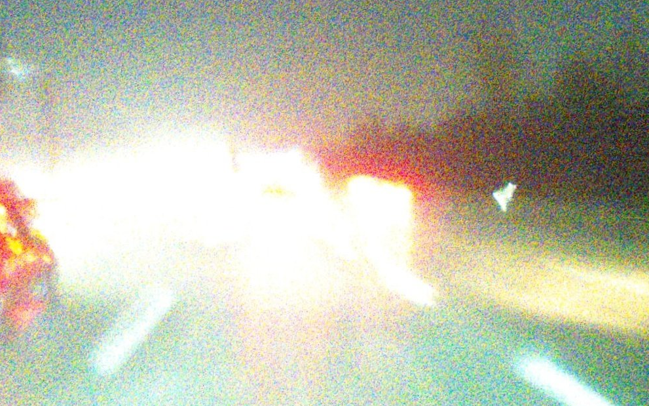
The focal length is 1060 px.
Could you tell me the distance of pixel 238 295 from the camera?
14999mm

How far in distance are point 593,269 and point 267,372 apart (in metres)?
12.8

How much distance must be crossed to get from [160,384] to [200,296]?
680cm

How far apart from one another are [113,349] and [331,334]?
2.49 meters

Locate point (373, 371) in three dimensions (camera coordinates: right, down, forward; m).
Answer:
(0.41, 1.36, 8.97)

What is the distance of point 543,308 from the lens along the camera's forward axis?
14.1 m

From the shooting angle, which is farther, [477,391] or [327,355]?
[327,355]

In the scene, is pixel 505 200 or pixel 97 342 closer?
pixel 97 342

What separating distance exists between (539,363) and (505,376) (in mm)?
713

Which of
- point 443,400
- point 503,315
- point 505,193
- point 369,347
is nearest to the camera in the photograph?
point 443,400

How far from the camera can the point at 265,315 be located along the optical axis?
42.2 feet

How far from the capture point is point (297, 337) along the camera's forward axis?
11.1 meters

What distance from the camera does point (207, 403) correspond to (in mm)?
7574

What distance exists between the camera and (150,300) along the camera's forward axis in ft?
47.6

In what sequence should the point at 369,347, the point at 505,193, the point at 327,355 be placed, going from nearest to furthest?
1. the point at 327,355
2. the point at 369,347
3. the point at 505,193

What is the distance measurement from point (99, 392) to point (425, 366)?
9.61 ft

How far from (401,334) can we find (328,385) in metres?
2.88

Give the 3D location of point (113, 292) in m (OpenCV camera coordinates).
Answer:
(-3.09, 1.25, 15.46)

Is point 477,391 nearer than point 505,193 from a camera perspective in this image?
Yes

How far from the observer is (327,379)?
334 inches

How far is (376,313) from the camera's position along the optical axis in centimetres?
1319

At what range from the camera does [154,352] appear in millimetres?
9919

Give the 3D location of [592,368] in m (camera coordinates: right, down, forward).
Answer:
(2.29, 1.35, 9.10)
